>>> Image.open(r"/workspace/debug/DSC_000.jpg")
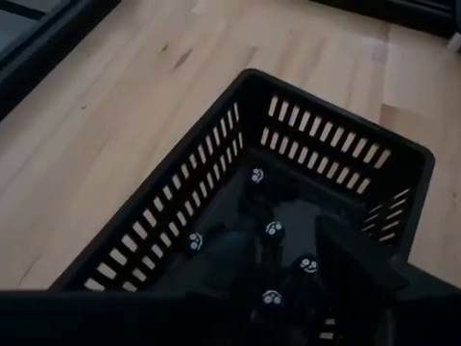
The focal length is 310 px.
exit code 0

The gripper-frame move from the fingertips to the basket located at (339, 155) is 33 mm to the right, 5 mm up and 76 mm forward.
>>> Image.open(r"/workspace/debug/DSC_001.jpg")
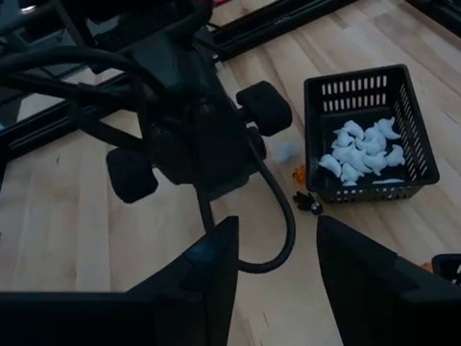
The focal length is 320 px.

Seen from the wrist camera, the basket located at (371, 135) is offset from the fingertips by 129 mm to the right.
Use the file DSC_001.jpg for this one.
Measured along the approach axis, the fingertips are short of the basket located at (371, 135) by 251 mm.
